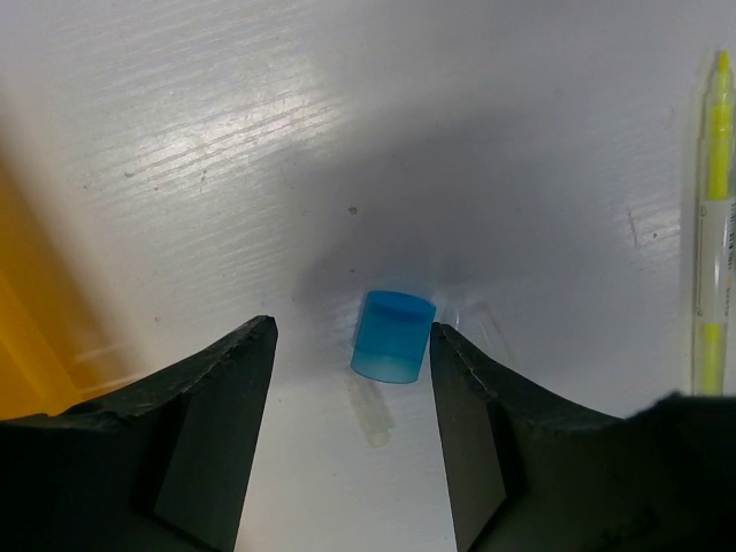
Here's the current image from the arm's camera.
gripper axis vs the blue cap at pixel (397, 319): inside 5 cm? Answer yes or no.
Yes
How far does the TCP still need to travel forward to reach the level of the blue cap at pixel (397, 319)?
In the pointing direction, the distance still to close between the jaws and the blue cap at pixel (397, 319) is 1.2 cm.
